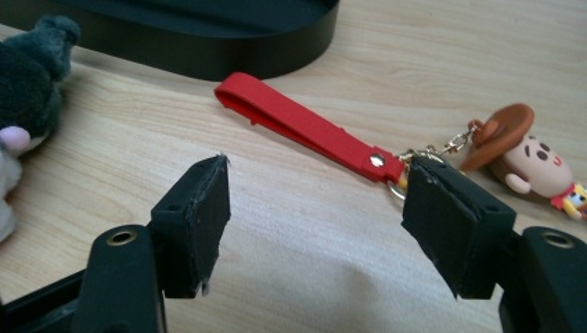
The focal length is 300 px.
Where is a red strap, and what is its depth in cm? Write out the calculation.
Position in the image: (245, 95)
Edges: (221, 83), (397, 181)
Size in the image = √((397 - 221)² + (181 - 83)²) = 201 px
Actual size ≈ 10.6 cm
Depth = focal length · actual size / size in the image = 300 · 10.6 / 201 = 15.8 cm
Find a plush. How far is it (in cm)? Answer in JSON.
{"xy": [35, 52], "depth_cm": 14.7}
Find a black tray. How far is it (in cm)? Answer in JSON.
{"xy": [201, 38], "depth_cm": 16.5}
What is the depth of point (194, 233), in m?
0.07
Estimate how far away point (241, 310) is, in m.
0.11
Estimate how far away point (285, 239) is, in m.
0.13
